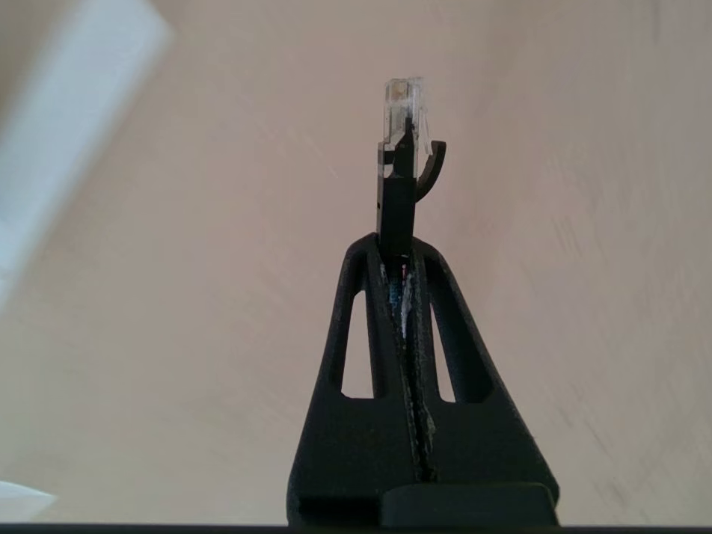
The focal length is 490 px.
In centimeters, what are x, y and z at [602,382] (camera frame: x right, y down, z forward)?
(9.6, 4.5, 18.8)

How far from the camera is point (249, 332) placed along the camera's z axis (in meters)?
0.208

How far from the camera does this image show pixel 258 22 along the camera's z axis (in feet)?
0.699

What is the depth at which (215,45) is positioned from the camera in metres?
0.215

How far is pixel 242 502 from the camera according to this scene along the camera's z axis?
0.675 ft

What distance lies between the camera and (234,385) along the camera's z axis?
20.8 centimetres

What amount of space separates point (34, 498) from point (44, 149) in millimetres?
163

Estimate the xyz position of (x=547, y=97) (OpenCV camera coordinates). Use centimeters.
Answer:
(7.7, -6.8, 19.6)

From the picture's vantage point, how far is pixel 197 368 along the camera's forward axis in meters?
0.210

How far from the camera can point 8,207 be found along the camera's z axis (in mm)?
224

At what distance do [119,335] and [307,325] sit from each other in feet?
0.284

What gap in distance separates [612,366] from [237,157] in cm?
17.6

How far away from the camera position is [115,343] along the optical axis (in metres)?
0.216

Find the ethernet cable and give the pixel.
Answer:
[397, 185]

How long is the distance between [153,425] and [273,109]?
0.489 ft
